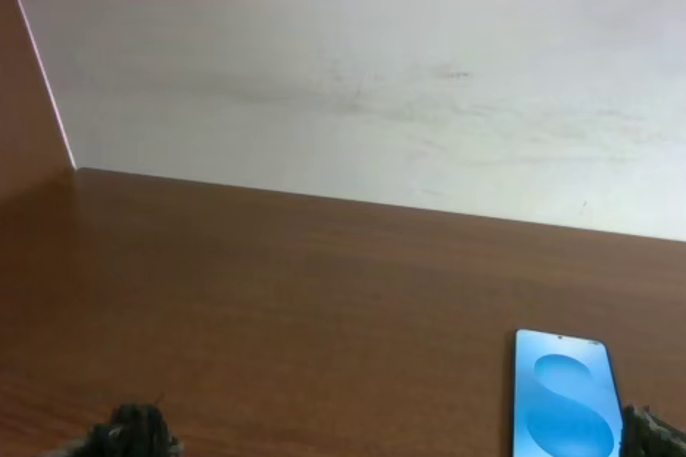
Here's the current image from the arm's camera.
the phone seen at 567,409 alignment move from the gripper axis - right: 11.4 centimetres; down: 16.3 centimetres
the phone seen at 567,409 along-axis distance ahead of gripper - 18.2 centimetres
